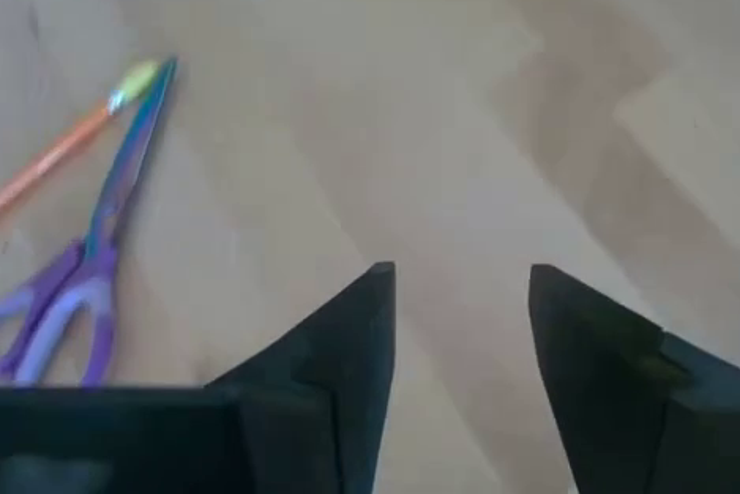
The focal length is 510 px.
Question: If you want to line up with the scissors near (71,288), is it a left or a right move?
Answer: Left.

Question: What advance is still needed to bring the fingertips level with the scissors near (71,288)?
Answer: 11.4 centimeters.

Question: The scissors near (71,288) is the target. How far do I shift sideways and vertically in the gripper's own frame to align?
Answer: 17.2 centimeters left, 6.3 centimeters down.

